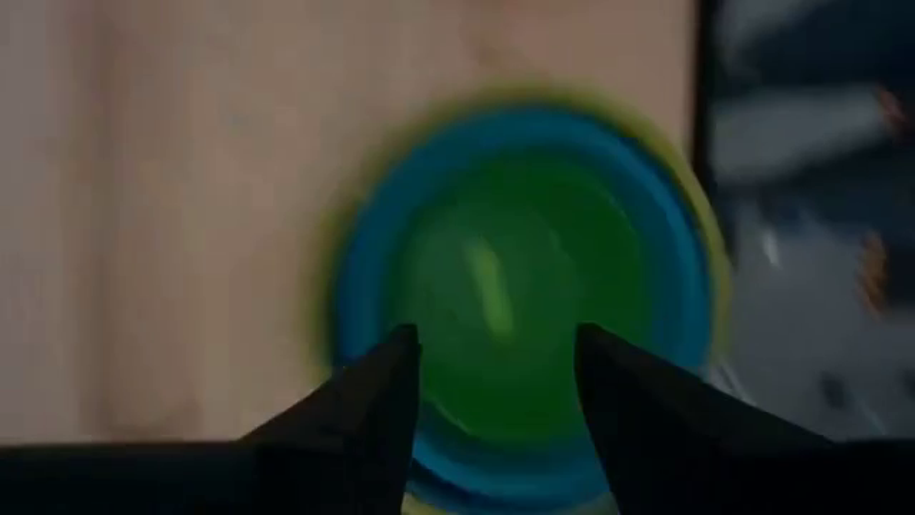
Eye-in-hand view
distance from fingertips to the small green bowl located at (503,286) = 8.9 centimetres
